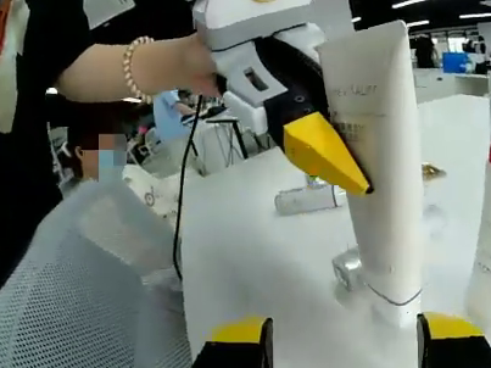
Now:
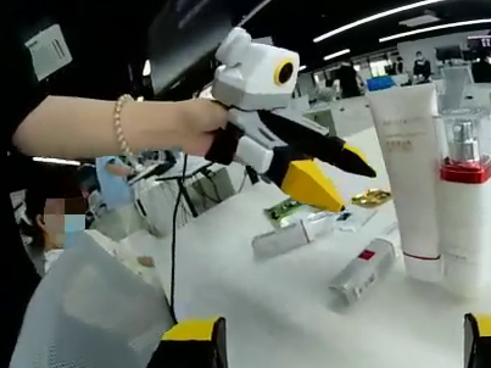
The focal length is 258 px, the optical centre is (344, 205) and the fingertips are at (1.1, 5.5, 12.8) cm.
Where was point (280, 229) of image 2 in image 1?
[309, 188]
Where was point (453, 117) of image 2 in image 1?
out of view
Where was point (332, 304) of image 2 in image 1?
[334, 283]
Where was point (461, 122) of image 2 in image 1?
out of view
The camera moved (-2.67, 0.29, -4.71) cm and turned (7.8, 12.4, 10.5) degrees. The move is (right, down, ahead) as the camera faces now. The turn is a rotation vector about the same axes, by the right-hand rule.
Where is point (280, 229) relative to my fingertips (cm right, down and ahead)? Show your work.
Same point in image 1: (309, 188)
Lens distortion: small
With the camera's turn undone = (309, 188) rotated by (-7.8, -12.4, -10.5) degrees = (250, 236)
Disparity in x = 250 - 280 = -30 px
Pixels from centre = 250 - 344 = -94 px
Depth = (focal length * move right - pixels from centre * move ahead) / disparity = (258 * (-2.67) - (-94) * (-4.71)) / (-30) = (-688.86 - 442.74) / (-30) = -1131.6 / (-30) = 37.7 cm
Right of the camera ≈ -9.5 cm
Down from the camera ≈ 3.6 cm
From the fingertips = (right, down, depth) - fingertips = (-9.5, 3.6, 37.7) - (1.1, 5.5, 12.8) = (-10.6, -1.9, 24.9) cm
Would the fingertips close on that exact spot? no
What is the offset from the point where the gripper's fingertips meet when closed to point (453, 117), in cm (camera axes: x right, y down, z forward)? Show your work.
Same point in image 1: out of view, so can't triangulate
Depth ≈ 15.8 cm
Right of the camera ≈ 7.5 cm
Down from the camera ≈ -6.0 cm
From the fingertips = (right, down, depth) - fingertips = (7.5, -6.0, 15.8) - (1.1, 5.5, 12.8) = (6.4, -11.5, 3.0) cm
Would the fingertips close on that exact spot? no
